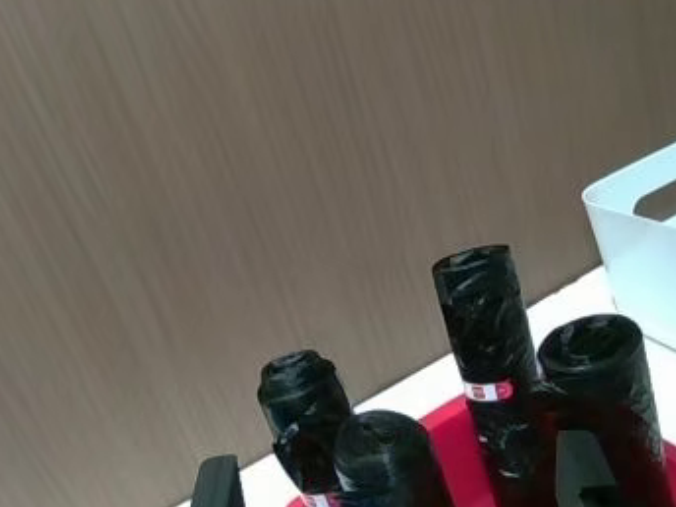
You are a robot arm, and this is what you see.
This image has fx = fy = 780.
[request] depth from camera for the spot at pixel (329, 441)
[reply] 38.6 centimeters
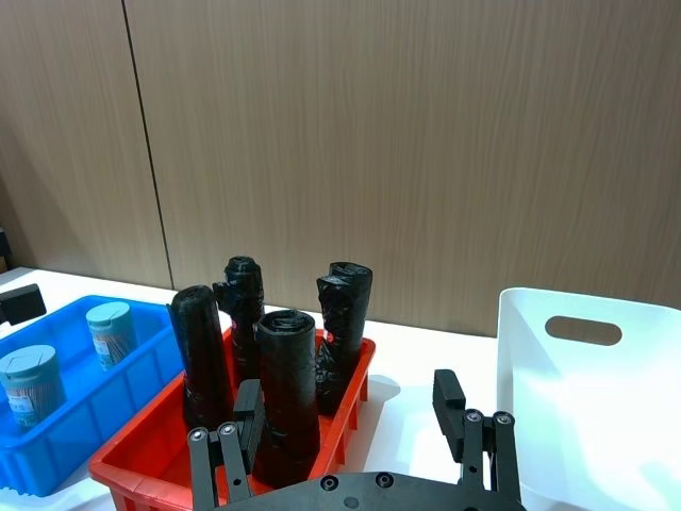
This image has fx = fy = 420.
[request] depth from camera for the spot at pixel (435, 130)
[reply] 53.5 centimeters
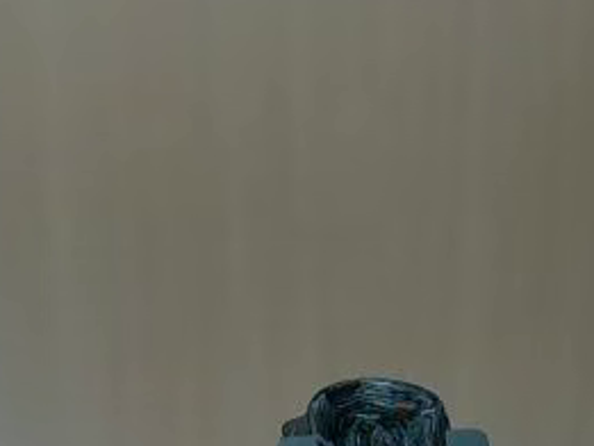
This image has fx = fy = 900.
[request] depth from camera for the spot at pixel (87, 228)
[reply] 46.7 centimeters
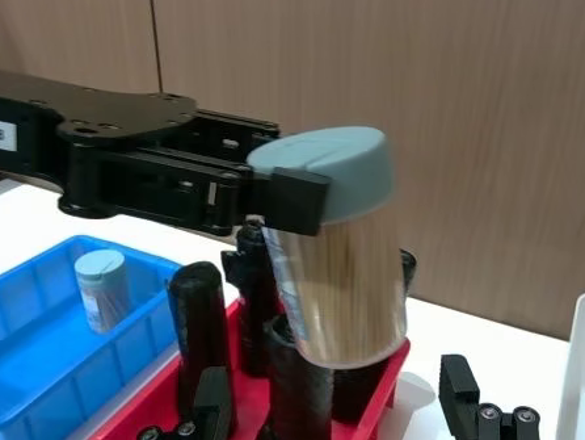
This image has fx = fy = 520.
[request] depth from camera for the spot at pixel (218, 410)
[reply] 14.7 centimeters
